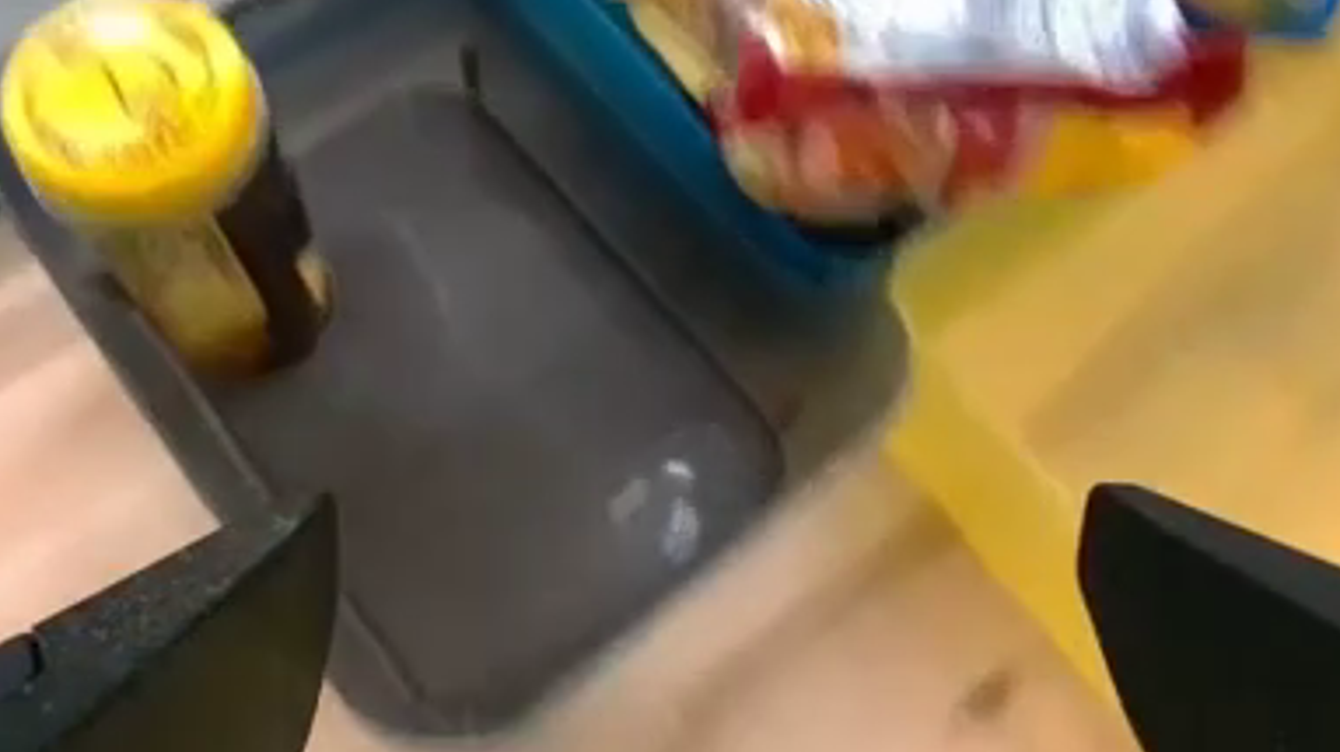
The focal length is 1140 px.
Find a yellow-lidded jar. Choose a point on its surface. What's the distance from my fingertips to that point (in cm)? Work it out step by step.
Where the fingertips would meet: pixel (713, 535), depth: about 11.0 cm
Yellow-lidded jar: pixel (134, 120), depth: about 22.1 cm
Ahead = object depth - fingertip depth = 22.1 - 11.0 = 11.1 cm
Right of the fingertips: about -10.3 cm
Down from the fingertips: about -6.2 cm
Total distance = sqrt(ahead^2 + right^2 + down^2) = sqrt(11.1^2 + (-10.3)^2 + (-6.2)^2) = 16.4 cm
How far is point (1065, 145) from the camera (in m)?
0.241
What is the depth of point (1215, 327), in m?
0.339
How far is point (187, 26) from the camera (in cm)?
23.2
